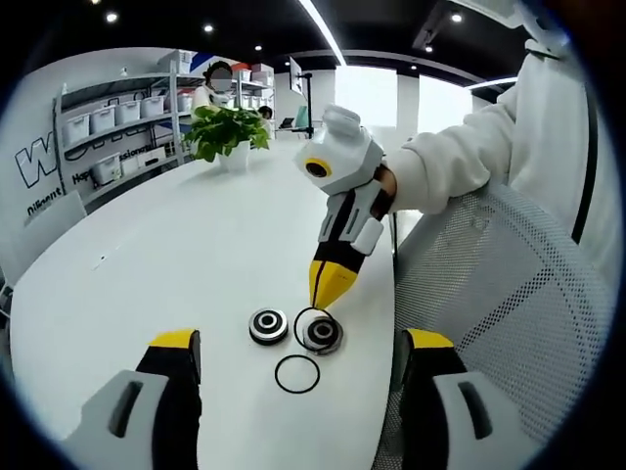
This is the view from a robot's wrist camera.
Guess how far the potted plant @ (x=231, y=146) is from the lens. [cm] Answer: 72.2
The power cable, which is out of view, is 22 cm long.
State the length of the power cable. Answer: The power cable is 22 cm long.
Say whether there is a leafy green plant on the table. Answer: Yes, a leafy green plant is on the table.
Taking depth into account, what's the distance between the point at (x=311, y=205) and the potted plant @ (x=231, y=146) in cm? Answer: 47.4
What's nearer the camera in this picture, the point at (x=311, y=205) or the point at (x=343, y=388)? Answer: point at (x=343, y=388)
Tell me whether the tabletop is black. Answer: No, it's white.
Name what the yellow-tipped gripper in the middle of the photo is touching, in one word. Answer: Ring
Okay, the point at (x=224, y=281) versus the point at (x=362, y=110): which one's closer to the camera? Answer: point at (x=224, y=281)
